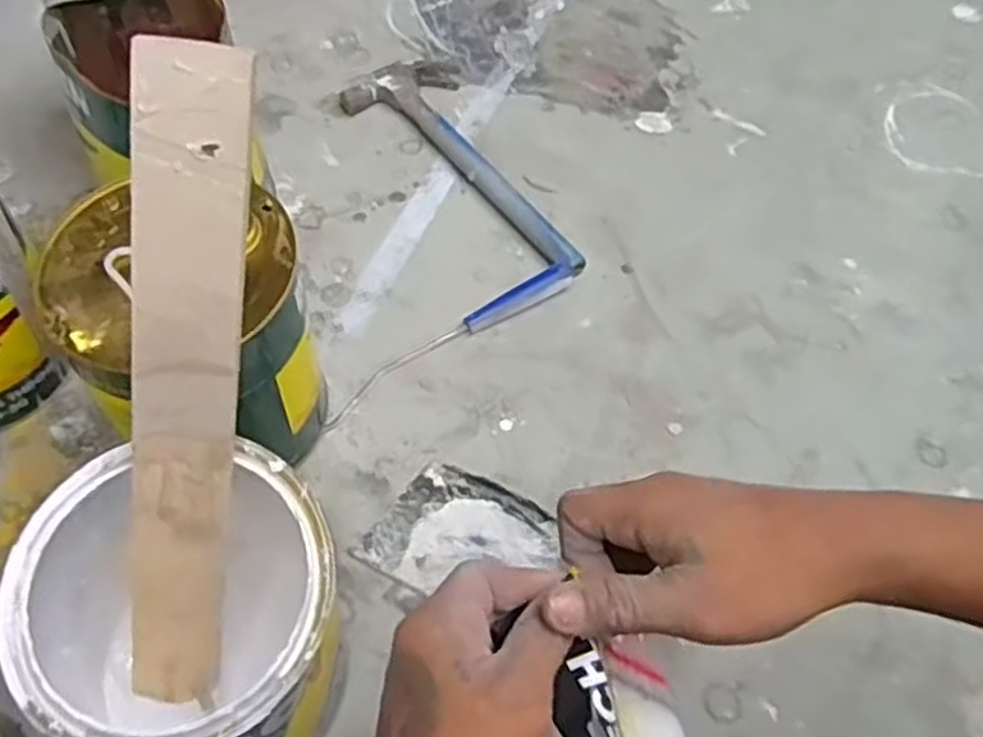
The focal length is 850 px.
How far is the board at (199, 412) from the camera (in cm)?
44.2
